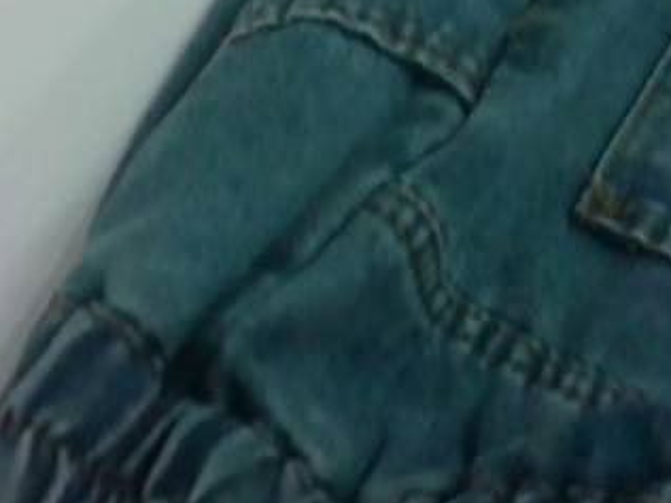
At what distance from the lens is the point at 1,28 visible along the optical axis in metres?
0.287

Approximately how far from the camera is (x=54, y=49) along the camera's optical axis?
286mm

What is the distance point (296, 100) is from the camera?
0.903 feet

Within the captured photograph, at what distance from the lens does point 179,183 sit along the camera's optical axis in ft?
0.867

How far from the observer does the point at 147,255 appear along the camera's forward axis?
0.255 metres

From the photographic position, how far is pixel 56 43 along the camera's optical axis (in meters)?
0.287

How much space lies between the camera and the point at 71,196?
272 millimetres

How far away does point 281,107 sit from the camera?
27.4cm

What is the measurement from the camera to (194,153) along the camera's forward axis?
0.268m

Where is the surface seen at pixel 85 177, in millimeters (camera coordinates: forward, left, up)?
(275, 53, 16)

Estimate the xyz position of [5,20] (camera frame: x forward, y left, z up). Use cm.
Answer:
(28.8, 7.4, 5.2)

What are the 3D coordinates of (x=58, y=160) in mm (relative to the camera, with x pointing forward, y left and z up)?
(275, 59, 20)
